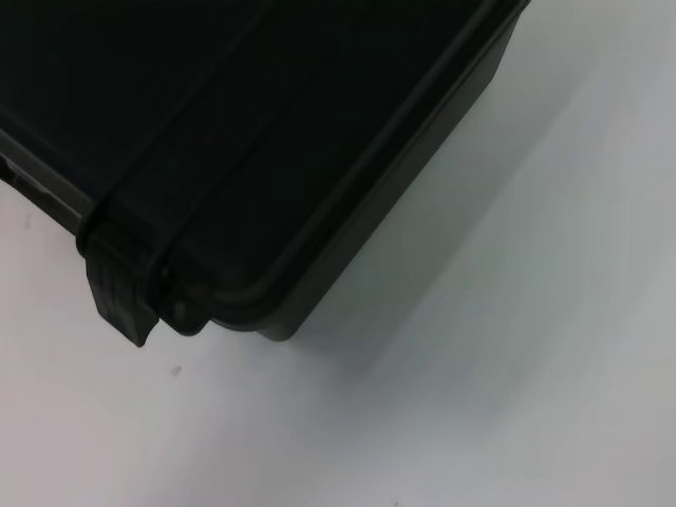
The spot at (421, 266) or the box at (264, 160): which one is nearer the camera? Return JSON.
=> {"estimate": "box at (264, 160)"}
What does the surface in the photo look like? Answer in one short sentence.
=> It is a plain, pale whitish-grey surface with a few small marks.
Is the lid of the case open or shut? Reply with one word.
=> Shut
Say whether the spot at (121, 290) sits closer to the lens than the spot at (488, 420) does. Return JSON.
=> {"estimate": true}
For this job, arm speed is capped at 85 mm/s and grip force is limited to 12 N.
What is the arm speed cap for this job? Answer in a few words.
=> 85 mm/s
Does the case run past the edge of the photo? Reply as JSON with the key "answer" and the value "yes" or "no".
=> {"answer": "yes"}
